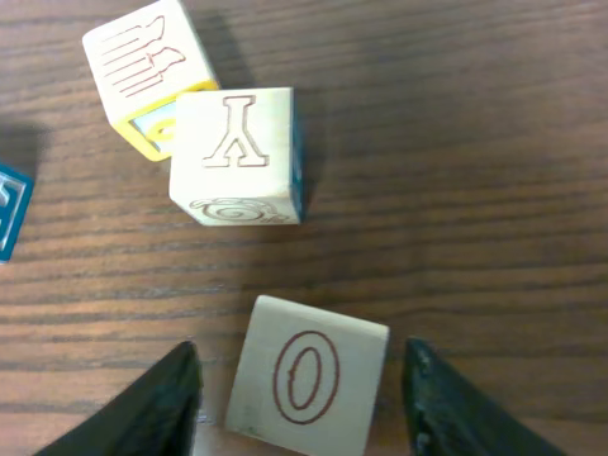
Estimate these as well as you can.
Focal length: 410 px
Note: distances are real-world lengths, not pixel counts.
The distance from the spot at pixel [603, 48] to the spot at pixel [333, 224] is 105 millimeters.
The distance from the spot at pixel [72, 388] to the spot at pixel [531, 52] is 179 millimeters.
The distance from the spot at pixel [333, 215] to the spot at pixel [566, 411] is 82 millimeters.
